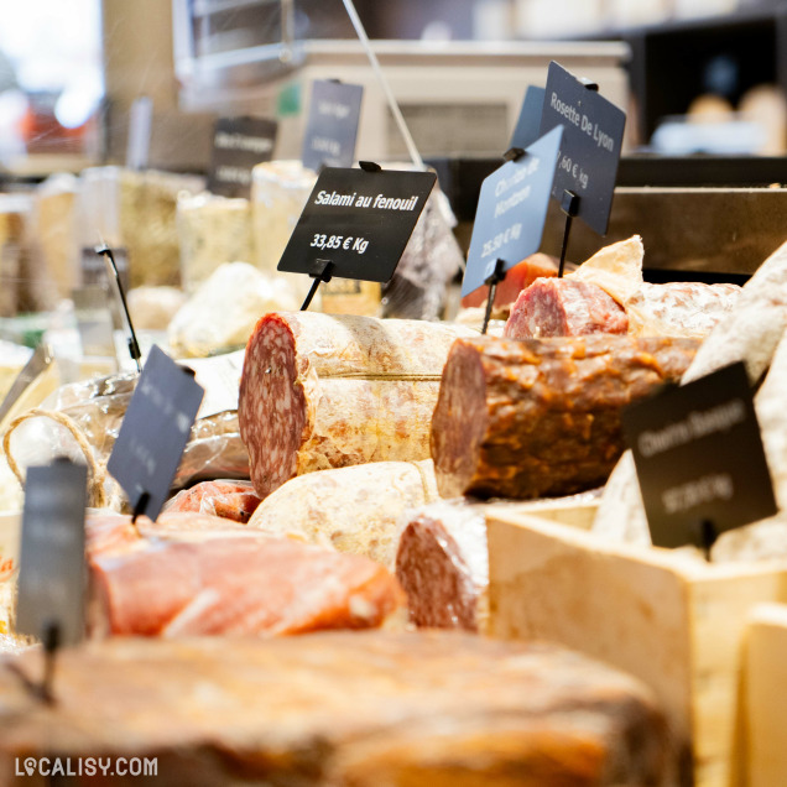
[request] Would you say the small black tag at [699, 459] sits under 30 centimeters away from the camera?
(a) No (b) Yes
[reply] (a) No
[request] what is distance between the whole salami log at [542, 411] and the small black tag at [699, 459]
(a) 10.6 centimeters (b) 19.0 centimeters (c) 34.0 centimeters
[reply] (a) 10.6 centimeters
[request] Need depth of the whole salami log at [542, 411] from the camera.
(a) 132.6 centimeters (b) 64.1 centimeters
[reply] (b) 64.1 centimeters
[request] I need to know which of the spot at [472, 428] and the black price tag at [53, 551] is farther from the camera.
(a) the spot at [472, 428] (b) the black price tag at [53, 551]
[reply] (a) the spot at [472, 428]
